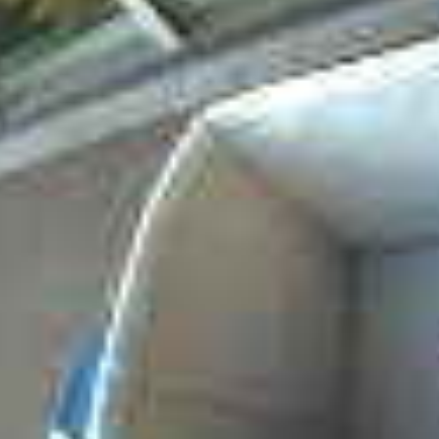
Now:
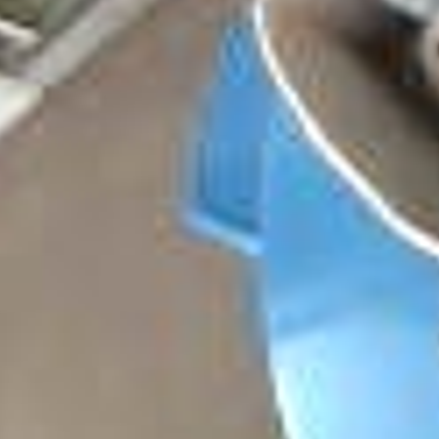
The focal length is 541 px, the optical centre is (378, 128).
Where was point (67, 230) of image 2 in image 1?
out of view
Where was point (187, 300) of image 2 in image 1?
out of view
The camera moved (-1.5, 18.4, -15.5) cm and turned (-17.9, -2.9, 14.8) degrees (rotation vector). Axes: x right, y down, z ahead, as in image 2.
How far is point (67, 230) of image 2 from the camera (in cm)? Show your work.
In image 1: out of view, so can't triangulate
Estimated depth ≈ 215.3 cm
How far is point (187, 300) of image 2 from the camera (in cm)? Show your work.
In image 1: out of view, so can't triangulate
Estimated depth ≈ 165.6 cm
